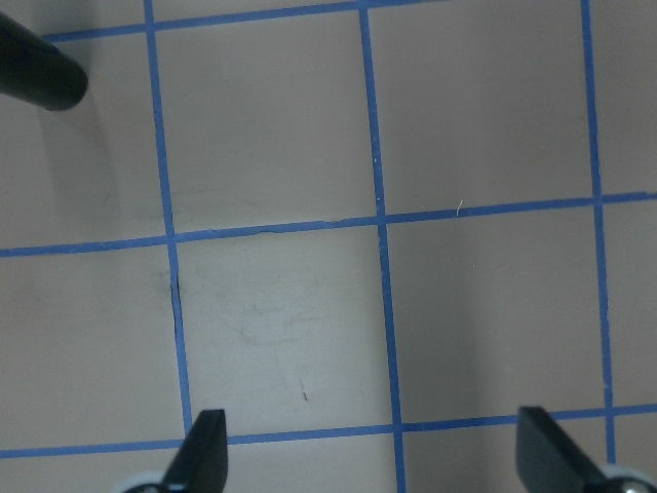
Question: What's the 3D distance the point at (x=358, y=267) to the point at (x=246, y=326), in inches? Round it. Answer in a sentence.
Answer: That's roughly 6 inches.

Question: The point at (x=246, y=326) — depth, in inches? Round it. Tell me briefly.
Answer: Around 21 inches.

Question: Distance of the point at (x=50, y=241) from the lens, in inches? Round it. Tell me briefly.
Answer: Depth: 21 inches.

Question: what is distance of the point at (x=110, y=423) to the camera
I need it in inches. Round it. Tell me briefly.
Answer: 22 inches from the camera.

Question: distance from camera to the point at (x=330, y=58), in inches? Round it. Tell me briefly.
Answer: Estimated at 21 inches.

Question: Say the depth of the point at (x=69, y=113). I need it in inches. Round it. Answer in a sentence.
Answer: I'd estimate 21 inches.

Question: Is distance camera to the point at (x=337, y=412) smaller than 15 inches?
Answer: no

